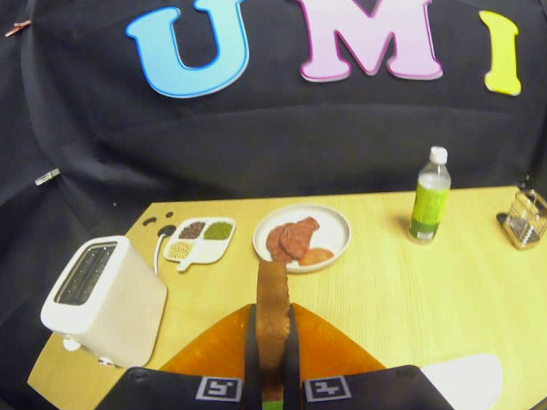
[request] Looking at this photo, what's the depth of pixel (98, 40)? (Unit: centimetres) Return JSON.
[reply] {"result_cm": 47.9}
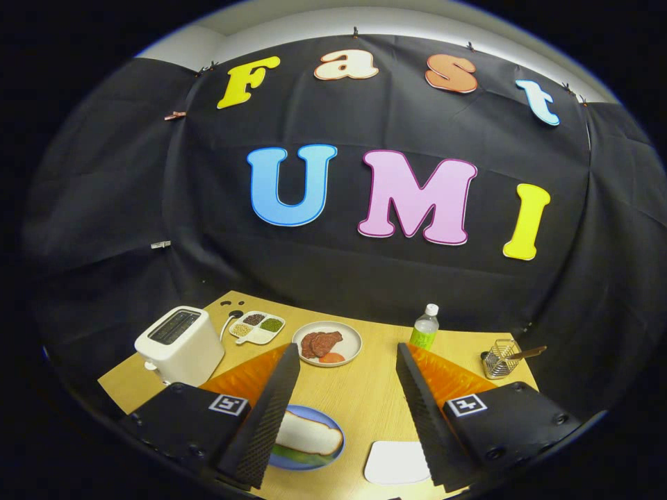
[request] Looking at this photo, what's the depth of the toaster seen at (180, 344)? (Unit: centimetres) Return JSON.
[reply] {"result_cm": 34.3}
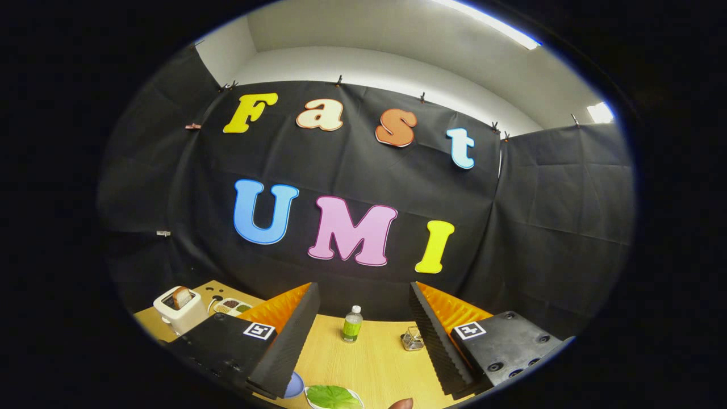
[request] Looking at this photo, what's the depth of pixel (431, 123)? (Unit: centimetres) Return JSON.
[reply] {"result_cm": 85.6}
